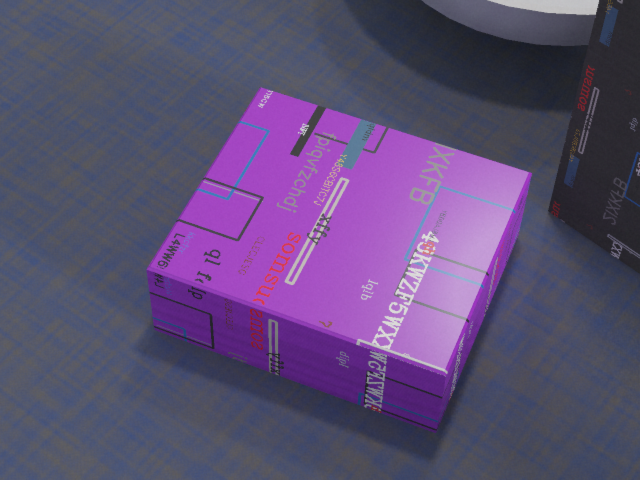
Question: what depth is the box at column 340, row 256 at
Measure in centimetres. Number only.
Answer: 36.2

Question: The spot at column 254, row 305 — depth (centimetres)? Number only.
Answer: 35.2

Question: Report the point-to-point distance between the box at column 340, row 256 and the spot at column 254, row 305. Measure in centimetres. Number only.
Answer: 2.8

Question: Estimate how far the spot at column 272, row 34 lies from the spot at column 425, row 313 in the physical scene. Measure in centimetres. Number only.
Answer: 14.6

